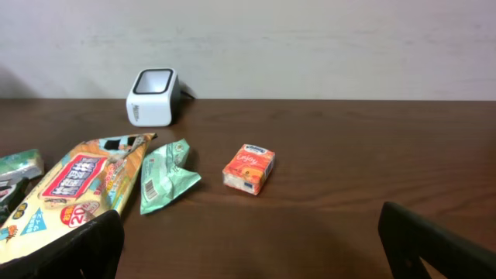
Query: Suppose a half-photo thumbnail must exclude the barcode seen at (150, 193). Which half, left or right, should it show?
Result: Right.
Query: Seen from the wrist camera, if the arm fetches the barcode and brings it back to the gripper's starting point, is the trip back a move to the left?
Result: No.
